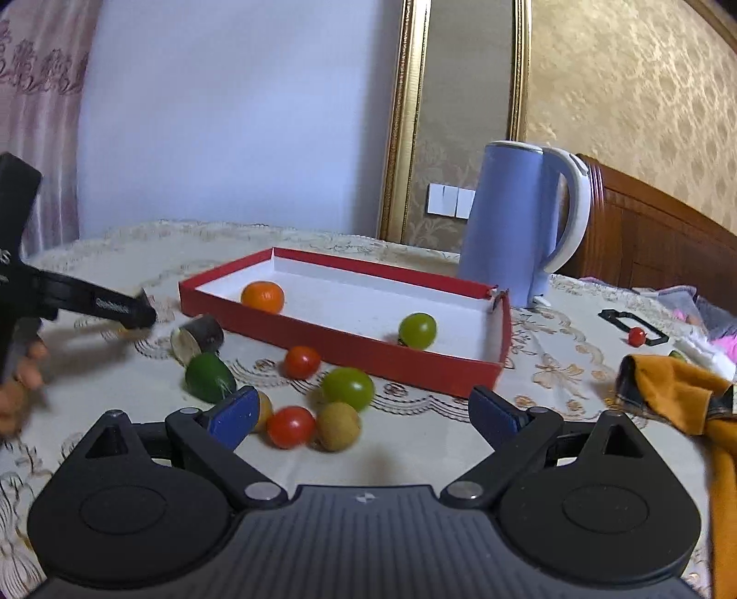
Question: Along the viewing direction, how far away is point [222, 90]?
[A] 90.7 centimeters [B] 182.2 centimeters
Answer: A

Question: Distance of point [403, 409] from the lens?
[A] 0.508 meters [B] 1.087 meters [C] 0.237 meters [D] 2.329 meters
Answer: C

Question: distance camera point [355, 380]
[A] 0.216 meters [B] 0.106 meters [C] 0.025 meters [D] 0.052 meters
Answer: A

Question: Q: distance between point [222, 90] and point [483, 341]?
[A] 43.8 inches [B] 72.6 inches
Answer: A

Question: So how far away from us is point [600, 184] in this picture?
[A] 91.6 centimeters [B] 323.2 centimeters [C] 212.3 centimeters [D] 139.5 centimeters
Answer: A

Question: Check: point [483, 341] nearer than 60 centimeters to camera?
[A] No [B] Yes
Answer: B

